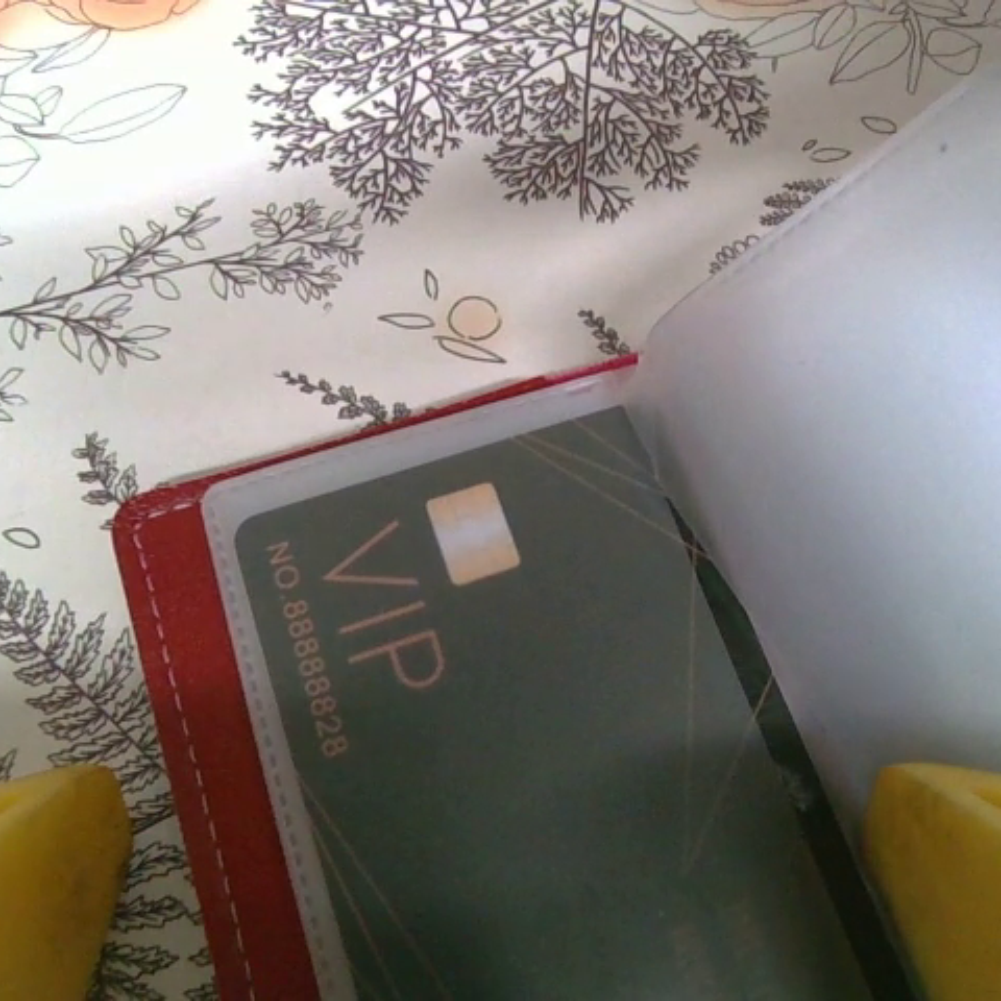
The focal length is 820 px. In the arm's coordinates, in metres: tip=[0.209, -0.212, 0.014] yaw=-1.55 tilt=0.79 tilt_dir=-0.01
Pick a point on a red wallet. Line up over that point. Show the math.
Red wallet: at (182, 647)
Going straight down, the gripper lands at: (527, 799)
Gap right in the image ≈ -0.042 m
Gap up in the image ≈ 0.018 m
Image right, in the arm's axes = (cos(yaw), sin(yaw)) = (cos(-1.55), sin(-1.55)) = (0.021, -1.000)
Image up, in the arm's axes = (-sin(yaw), cos(yaw)) = (1.000, 0.021)
Move = gap right · image right + gap up · image up = -0.042 · (0.021, -1.000) + 0.018 · (1.000, 0.021) = (0.017, 0.042) m
Target = tip + move = (0.209, -0.212) + (0.017, 0.042) = (0.226, -0.170) m
Length of the move = √(0.017² + 0.042²) = 0.045 m
Lined up before the move (within 0.02 m)? 0.045 ≥ 0.02, so no
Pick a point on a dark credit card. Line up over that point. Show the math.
Dark credit card: at (526, 710)
Going straight down, the gripper lands at: (527, 799)
Gap right in the image ≈ -0.001 m
Gap up in the image ≈ 0.010 m
Image right, in the arm's axes = (cos(yaw), sin(yaw)) = (cos(-1.55), sin(-1.55)) = (0.021, -1.000)
Image up, in the arm's axes = (-sin(yaw), cos(yaw)) = (1.000, 0.021)
Move = gap right · image right + gap up · image up = -0.001 · (0.021, -1.000) + 0.010 · (1.000, 0.021) = (0.010, 0.001) m
Target = tip + move = (0.209, -0.212) + (0.010, 0.001) = (0.219, -0.211) m
Length of the move = √(0.010² + 0.001²) = 0.010 m
Lined up before the move (within 0.02 m)? 0.010 < 0.02, so yes
